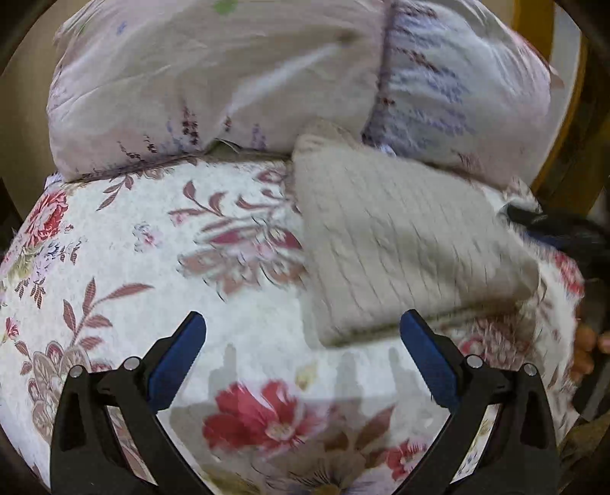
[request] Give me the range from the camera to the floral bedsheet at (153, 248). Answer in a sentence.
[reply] It's roughly 7.2 in from the lens.
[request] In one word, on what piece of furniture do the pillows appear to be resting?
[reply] Bed
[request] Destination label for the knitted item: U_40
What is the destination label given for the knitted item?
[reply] The destination label for the knitted item is U_40.
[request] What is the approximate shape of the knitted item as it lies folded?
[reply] The knitted item is roughly rectangular.
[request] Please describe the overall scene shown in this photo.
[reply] A beige cable-knit garment lies folded on a white fabric printed with red and pink flowers, with pillows in patterned covers behind it. Two black gripper fingers with blue pads extend into view from the bottom, and part of another dark device with a hand beside it is visible at the right edge.
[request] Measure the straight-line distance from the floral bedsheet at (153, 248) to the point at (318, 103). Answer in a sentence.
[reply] I'd say 9.8 in.
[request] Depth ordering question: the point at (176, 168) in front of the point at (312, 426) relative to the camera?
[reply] no
